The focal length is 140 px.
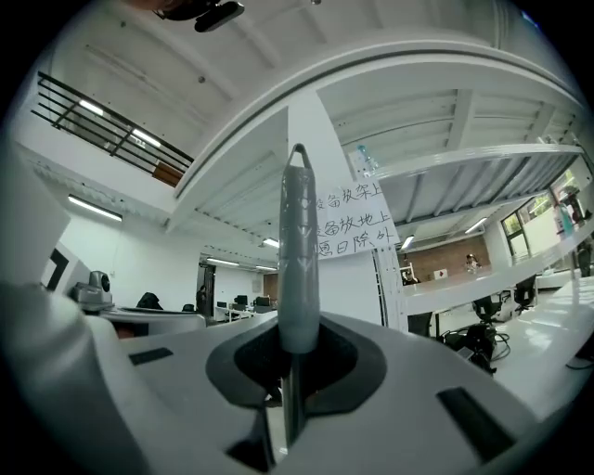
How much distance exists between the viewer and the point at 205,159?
1.33m

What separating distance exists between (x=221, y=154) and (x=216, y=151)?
1.075 ft

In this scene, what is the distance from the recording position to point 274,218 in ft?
9.10

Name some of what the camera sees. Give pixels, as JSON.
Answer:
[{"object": "grey broom handle", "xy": [298, 270]}]

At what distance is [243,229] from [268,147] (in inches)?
94.00

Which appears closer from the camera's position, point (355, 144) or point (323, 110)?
point (323, 110)

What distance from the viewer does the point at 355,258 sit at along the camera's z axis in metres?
0.31

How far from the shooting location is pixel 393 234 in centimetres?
26.2

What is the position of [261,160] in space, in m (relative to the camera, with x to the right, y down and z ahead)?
(-0.459, -0.931, 1.479)

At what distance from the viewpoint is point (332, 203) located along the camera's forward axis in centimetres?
37.8

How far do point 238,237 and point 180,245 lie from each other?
5.111 feet

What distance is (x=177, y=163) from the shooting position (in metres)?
2.09

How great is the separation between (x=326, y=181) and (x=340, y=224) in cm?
16.3

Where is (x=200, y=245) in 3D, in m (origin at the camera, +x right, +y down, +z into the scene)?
(-2.655, 0.131, 3.281)

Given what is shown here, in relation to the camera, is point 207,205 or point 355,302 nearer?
point 355,302

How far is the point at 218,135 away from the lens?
3.617ft

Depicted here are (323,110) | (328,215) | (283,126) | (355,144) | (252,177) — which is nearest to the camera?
(328,215)

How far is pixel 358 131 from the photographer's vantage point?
1.15m
